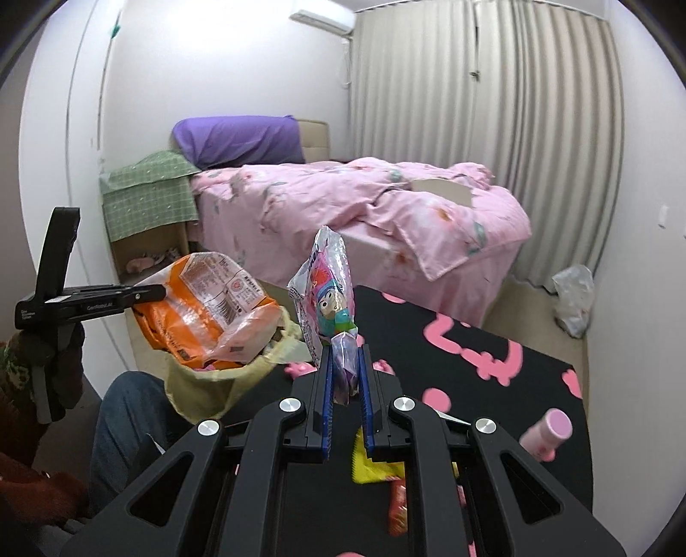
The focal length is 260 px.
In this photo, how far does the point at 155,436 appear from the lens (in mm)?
300

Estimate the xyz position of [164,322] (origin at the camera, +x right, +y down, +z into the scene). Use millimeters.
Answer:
(-185, 36, 228)

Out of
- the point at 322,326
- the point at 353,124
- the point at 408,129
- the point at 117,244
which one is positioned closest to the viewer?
the point at 322,326

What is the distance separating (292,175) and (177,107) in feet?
5.12

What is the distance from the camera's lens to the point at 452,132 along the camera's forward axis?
6.223ft

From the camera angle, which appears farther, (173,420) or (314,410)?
(173,420)

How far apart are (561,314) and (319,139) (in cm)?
258.4

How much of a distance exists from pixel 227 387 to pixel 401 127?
8.599 feet

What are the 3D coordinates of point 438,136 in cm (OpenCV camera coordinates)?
(85.7, -136.5, 200.4)

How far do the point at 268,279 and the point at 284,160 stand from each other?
4.947 feet

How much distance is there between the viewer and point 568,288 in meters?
1.25

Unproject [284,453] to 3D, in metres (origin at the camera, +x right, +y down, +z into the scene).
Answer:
(-0.016, 0.045, 0.060)

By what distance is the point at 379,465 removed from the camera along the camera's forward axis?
0.779ft

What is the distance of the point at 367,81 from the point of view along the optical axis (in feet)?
7.10

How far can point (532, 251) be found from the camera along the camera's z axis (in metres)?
1.75

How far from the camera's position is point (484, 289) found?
0.59 meters

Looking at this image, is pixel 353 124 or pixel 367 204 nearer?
pixel 367 204

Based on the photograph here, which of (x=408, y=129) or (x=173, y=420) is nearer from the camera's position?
(x=173, y=420)

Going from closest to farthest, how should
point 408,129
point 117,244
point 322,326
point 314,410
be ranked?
point 314,410, point 322,326, point 117,244, point 408,129

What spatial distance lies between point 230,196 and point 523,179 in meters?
2.07

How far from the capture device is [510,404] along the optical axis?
0.33m

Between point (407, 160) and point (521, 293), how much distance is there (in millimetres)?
1592

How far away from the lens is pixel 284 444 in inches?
2.48
